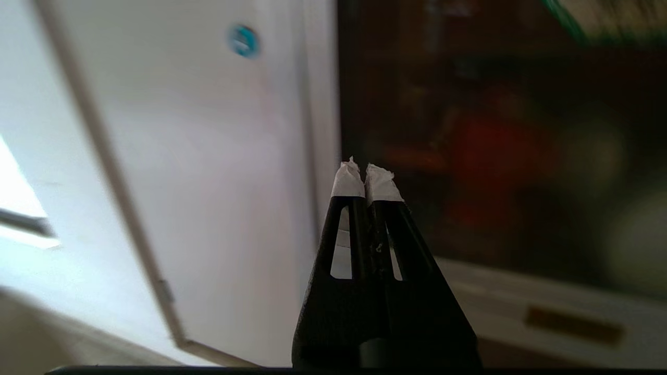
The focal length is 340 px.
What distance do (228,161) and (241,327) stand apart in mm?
605

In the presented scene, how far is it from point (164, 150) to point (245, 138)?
0.776ft

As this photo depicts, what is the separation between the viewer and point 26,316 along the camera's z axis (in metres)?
1.569

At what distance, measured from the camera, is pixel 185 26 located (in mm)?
622

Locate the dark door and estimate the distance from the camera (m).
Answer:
(495,130), 0.363 m

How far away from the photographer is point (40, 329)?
1509mm

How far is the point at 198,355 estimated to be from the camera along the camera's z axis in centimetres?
119.0

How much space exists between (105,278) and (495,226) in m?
1.279

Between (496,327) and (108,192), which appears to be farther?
(108,192)

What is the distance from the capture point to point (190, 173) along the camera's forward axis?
801 millimetres

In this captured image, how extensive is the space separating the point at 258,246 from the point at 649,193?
0.733m

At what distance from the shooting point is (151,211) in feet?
3.053

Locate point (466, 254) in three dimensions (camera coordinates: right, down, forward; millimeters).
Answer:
(167, 87, 434)

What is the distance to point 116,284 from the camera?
1148 mm

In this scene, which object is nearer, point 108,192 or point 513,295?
point 513,295

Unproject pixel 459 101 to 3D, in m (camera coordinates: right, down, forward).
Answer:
(0.132, -0.093, 0.365)

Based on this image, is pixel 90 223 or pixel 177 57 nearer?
pixel 177 57

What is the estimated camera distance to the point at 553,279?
40.3 cm
